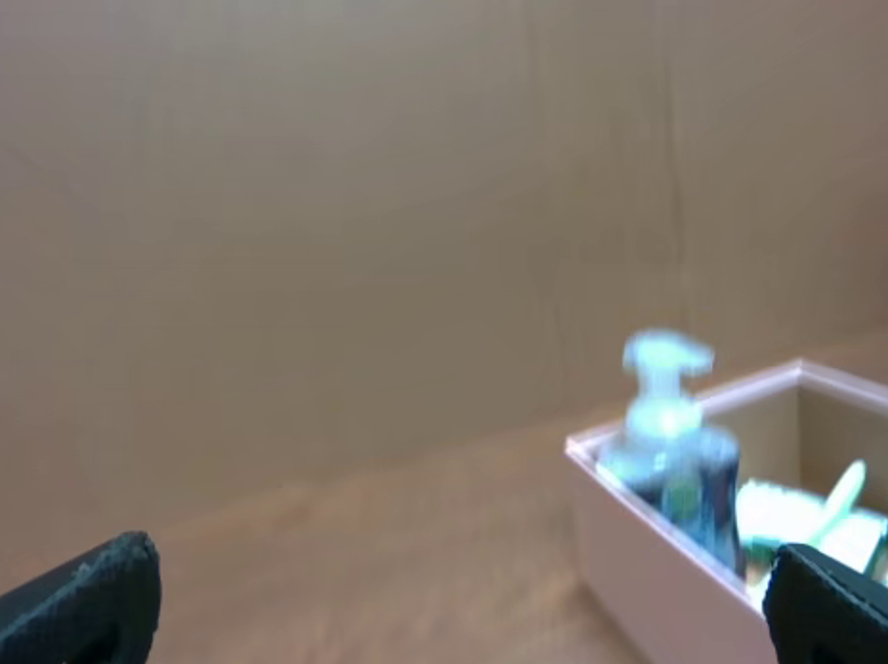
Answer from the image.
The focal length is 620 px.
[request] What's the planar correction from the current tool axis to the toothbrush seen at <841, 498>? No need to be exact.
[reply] Right by 232 millimeters; down by 182 millimeters.
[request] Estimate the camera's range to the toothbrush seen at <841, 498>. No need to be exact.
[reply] About 383 millimeters.
